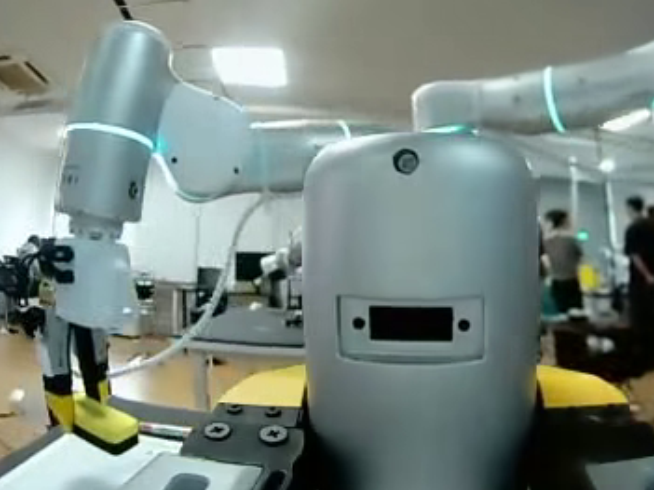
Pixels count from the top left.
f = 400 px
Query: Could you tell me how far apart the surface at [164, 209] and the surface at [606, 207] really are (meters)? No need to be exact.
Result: 5.6 m
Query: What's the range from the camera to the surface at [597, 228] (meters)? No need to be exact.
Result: 3.9 m
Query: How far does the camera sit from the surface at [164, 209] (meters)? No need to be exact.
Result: 4.9 m
